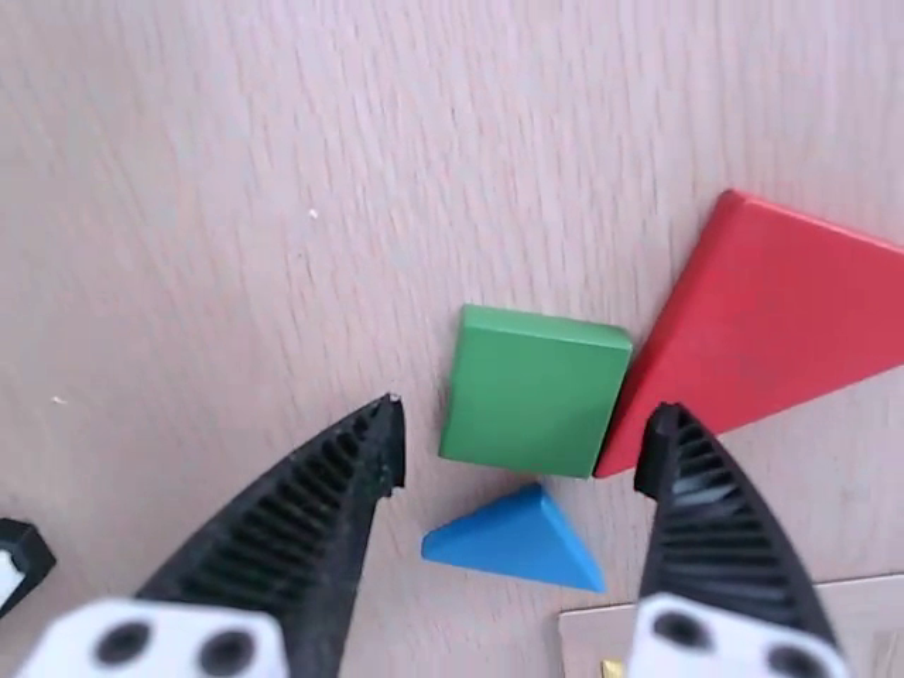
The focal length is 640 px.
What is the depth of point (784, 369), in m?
0.135
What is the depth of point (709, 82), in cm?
11.9
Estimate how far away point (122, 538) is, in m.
0.166
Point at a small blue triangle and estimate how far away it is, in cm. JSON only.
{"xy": [519, 540], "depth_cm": 15.6}
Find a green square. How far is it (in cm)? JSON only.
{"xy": [536, 390], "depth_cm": 13.7}
